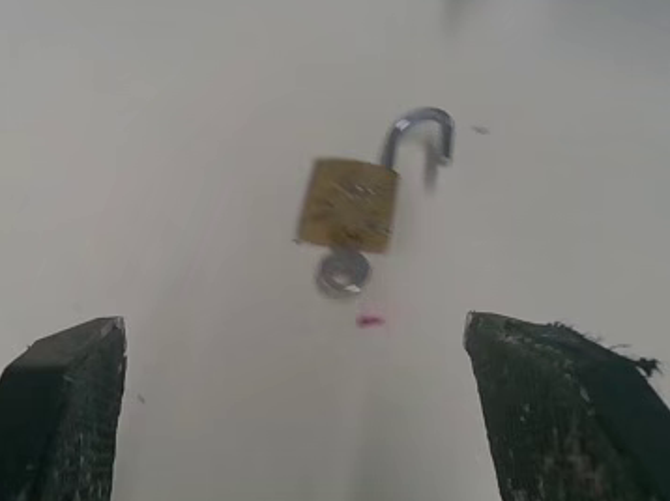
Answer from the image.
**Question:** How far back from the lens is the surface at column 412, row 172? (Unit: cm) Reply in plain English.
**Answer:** Along the camera's viewing axis, the surface at column 412, row 172 is 20.9 centimetres out.

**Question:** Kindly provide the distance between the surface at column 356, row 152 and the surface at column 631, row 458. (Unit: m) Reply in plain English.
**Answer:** Straight-line distance, the surface at column 356, row 152 to the surface at column 631, row 458: 0.152 metres.

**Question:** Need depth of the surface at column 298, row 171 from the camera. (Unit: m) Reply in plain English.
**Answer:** Looking through the camera, the surface at column 298, row 171 is about 0.206 metres away.

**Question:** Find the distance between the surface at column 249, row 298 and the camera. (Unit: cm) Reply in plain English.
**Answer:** The estimated depth of the surface at column 249, row 298 from the camera is 18.1 centimetres.

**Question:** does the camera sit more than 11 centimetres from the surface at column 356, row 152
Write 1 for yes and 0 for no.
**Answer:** 1

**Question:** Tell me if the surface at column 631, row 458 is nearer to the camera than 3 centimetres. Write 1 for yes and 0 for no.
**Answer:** 0

